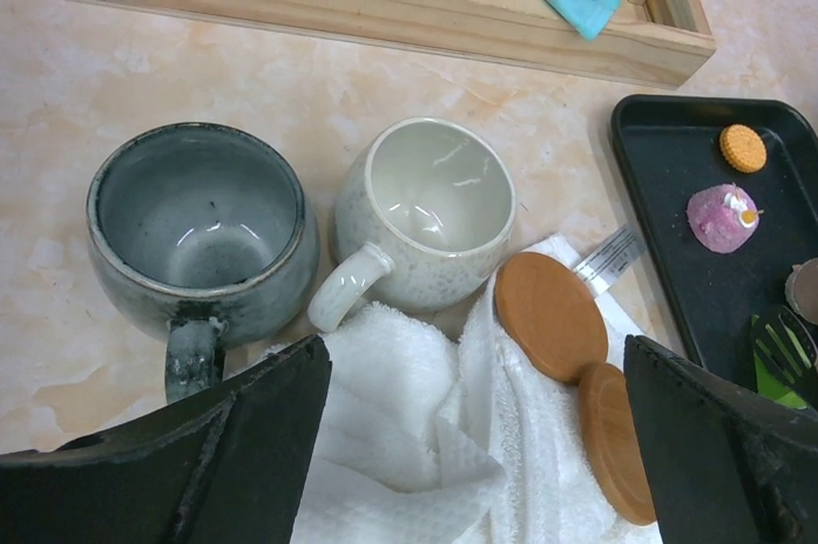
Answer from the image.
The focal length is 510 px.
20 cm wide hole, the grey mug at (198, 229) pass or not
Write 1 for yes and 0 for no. 1
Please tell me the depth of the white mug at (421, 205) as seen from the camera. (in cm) 32.1 cm
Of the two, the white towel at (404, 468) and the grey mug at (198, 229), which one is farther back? The grey mug
